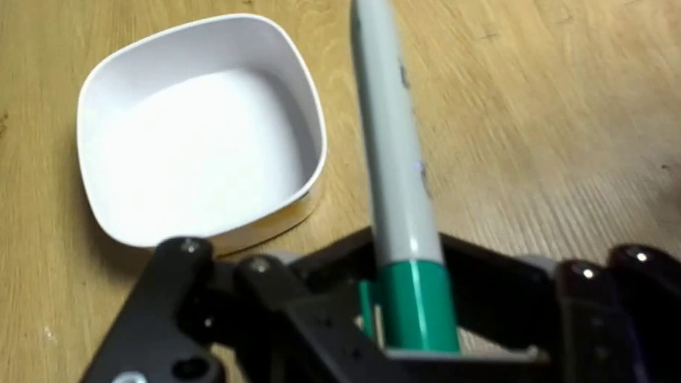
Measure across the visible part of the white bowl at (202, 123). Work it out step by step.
Physical size ≈ 18.0 cm
Edge pixels: (174, 28), (228, 252)
Size in pixels = √((228 - 174)² + (252 - 28)²) = 230 px
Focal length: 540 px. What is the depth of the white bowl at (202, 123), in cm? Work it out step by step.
Distance from the camera = focal length · physical size / size in pixels = 540 · 18.0 / 230 = 42.3 cm
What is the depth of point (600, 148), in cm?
40.2
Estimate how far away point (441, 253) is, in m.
0.132
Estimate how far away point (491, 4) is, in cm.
47.0
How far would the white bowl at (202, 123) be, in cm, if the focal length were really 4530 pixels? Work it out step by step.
Distance from the camera = focal length · physical size / size in pixels = 4530 · 18.0 / 230 = 354.5 cm
